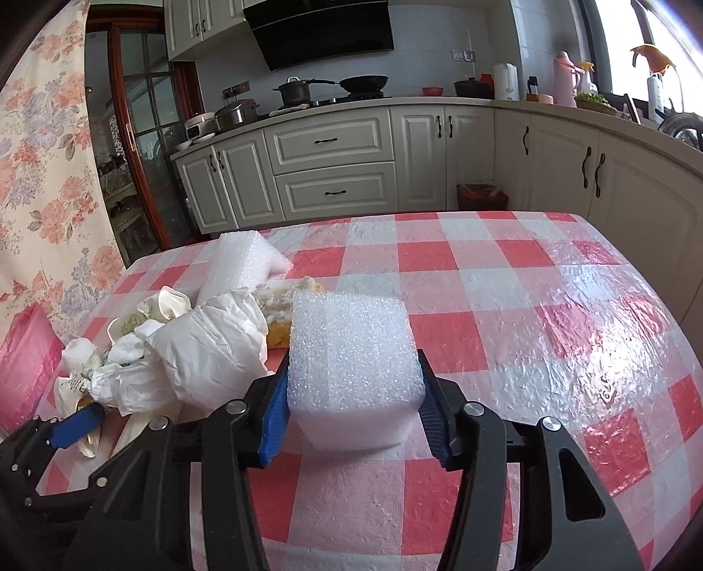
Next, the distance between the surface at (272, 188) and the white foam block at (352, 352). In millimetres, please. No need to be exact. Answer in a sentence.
A string stretched from the surface at (272, 188) to the white foam block at (352, 352) would measure 1710 mm.
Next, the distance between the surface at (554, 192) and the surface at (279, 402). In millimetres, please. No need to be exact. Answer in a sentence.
A string stretched from the surface at (554, 192) to the surface at (279, 402) would measure 1061 mm.
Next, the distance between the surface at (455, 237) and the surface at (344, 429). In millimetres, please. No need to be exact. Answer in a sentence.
A string stretched from the surface at (455, 237) to the surface at (344, 429) would measure 254 mm.
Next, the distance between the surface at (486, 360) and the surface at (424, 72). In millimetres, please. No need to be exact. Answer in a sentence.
A string stretched from the surface at (486, 360) to the surface at (424, 72) would measure 2013 mm.
